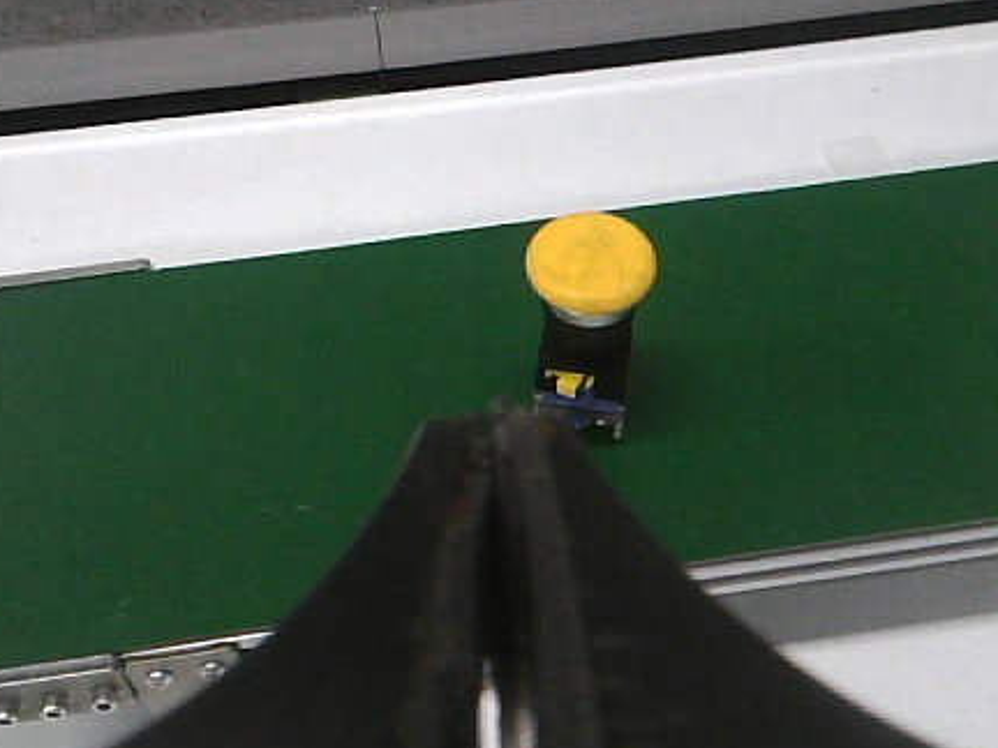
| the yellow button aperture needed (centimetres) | 4 |
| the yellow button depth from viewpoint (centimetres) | 33 |
